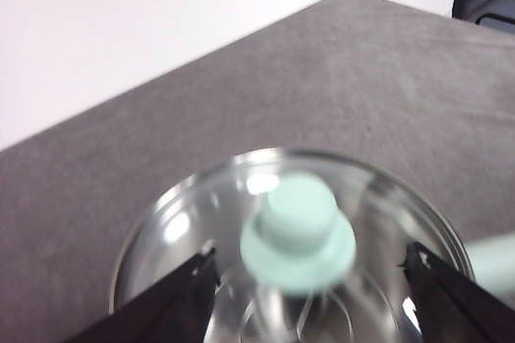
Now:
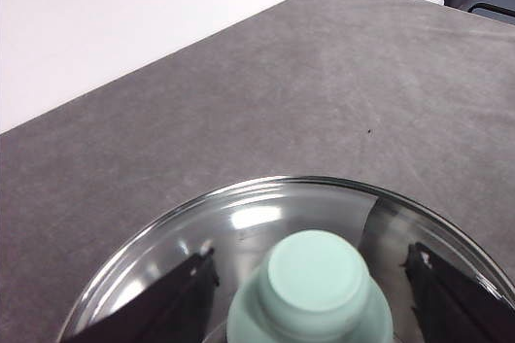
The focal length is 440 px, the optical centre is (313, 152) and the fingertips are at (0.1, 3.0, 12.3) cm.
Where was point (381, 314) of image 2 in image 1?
[345, 236]
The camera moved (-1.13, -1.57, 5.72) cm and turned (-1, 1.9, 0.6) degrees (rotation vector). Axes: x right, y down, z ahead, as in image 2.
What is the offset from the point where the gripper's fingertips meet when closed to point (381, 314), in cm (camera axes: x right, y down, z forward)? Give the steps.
Same point in image 1: (345, 236)
Lens distortion: small
With the camera's turn undone = (345, 236) rotated by (1, -1.9, -0.6) degrees = (331, 228)
Shift in y = 228 - 314 = -86 px
Pixels from centre = 228 - 152 = 76 px
Depth = (focal length · move down - pixels from centre · move ahead) / shift = (440 · (-1.57) - 76 · 5.72) / (-86) = (-690.8 - 434.72) / (-86) = -1125.52 / (-86) = 13.1 cm
Right of the camera = (x - centre x) · depth / focal length = (381 - 313) · 13.1 / 440 = 2.0 cm
Down from the camera = (y - centre y) · depth / focal length = (314 - 152) · 13.1 / 440 = 4.8 cm
From the fingertips = (right, down, depth) - fingertips = (2.0, 4.8, 13.1) - (0.1, 3.0, 12.3) = (1.9, 1.8, 0.8) cm
Is that point where the fingertips would close? no
